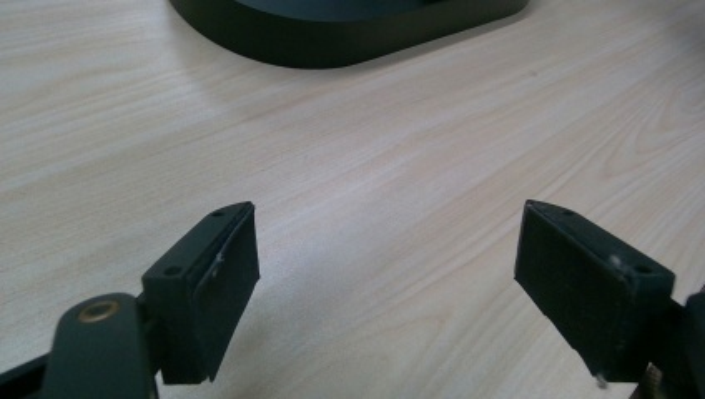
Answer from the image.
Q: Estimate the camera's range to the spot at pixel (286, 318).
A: 13.1 cm.
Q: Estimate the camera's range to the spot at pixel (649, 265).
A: 6.5 cm.
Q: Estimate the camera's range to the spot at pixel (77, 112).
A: 14.9 cm.
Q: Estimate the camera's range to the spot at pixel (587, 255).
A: 7.2 cm.
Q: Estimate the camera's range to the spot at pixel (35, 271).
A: 11.9 cm.
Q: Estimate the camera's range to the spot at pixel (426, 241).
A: 15.9 cm.
